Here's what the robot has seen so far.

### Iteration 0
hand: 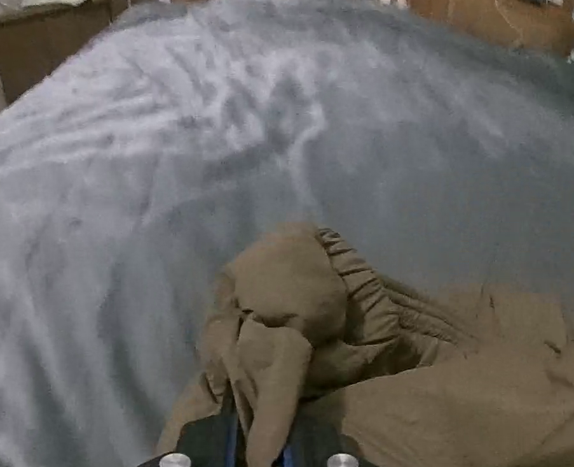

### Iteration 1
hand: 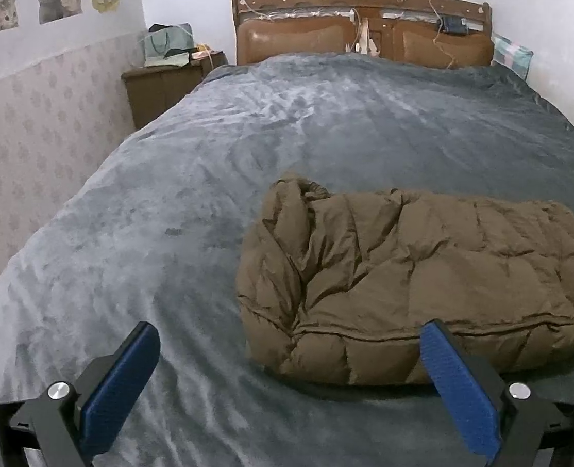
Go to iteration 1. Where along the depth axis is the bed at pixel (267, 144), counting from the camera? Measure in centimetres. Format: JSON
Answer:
{"estimate_cm": 80.4}
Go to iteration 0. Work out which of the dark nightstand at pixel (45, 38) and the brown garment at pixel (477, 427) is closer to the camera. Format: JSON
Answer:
{"estimate": "brown garment"}
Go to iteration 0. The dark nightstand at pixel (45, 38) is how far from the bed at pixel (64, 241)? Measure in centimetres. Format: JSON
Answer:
{"estimate_cm": 135.6}
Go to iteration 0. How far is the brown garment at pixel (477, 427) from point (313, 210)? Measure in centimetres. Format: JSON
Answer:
{"estimate_cm": 29.4}
